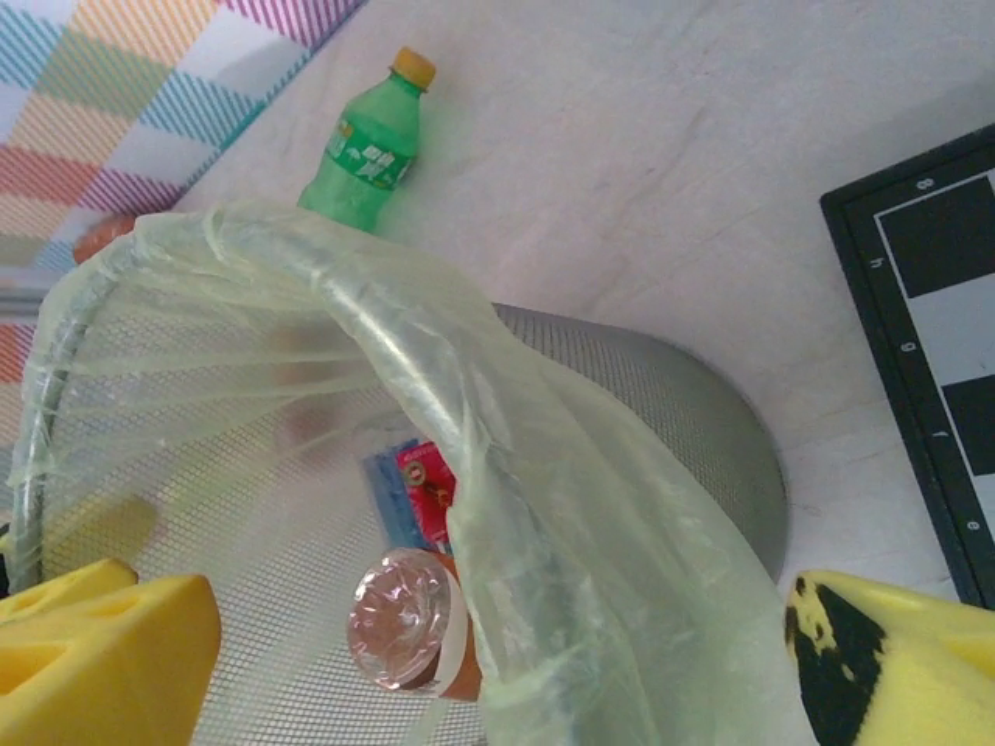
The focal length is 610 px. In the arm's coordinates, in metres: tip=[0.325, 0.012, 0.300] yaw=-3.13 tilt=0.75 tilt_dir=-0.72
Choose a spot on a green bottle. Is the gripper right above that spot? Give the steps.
Green bottle: pixel (370, 148)
Where the gripper would land: (800, 442)
Error right in the image ≈ -0.273 m
Error up in the image ≈ 0.208 m
Image right, in the arm's axes = (cos(yaw), sin(yaw)) = (cos(-3.13), sin(-3.13)) = (-1.000, -0.012)
Image up, in the arm's axes = (-sin(yaw), cos(yaw)) = (0.012, -1.000)
Move = error right × image right + error up × image up = -0.273 × (-1.000, -0.012) + 0.208 × (0.012, -1.000) = (0.275, -0.205) m
Goal = tip + move = (0.325, 0.012) + (0.275, -0.205) = (0.600, -0.193) m
Length of the move = √(0.275² + (-0.205)²) = 0.343 m
Lined up (within 0.02 m)? 0.343 ≥ 0.02, so no
